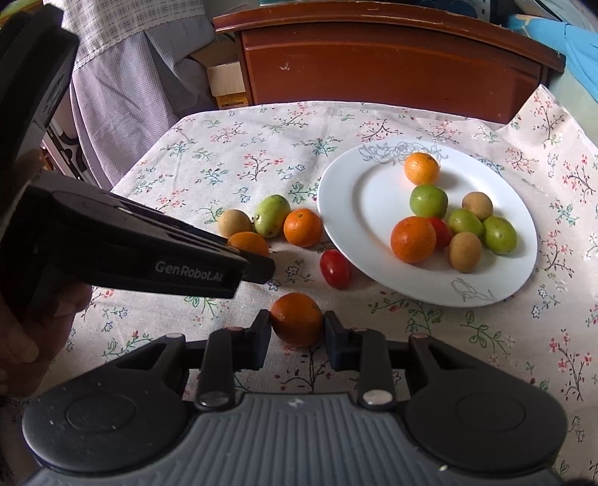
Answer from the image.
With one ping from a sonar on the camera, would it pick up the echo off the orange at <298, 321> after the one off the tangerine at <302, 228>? No.
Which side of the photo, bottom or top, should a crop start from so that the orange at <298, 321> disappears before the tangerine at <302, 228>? Bottom.
